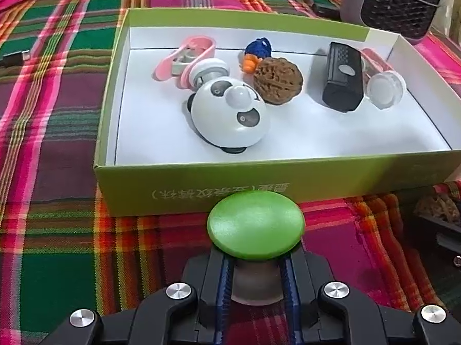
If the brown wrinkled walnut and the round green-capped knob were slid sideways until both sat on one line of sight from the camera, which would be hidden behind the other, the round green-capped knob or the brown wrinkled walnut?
The brown wrinkled walnut
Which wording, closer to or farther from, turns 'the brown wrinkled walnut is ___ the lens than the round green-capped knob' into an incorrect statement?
Closer to
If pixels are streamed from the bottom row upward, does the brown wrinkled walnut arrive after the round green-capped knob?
Yes
